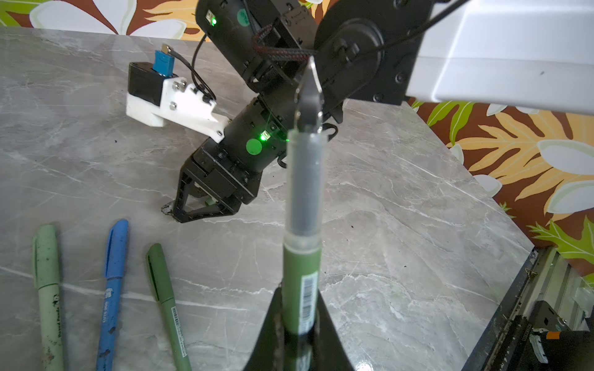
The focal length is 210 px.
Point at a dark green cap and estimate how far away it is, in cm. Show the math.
Position in the image: (159, 279)
Opposite edges: (151, 246), (165, 301)
Span in pixels = sqrt((165 - 151)^2 + (301 - 246)^2) = 57 px
True span ≈ 5.6 cm
Depth = focal length * true span / span in pixels = 210 * 5.6 / 57 = 20.6 cm
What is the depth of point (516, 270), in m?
0.425
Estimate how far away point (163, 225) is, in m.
0.253
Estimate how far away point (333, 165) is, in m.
0.404
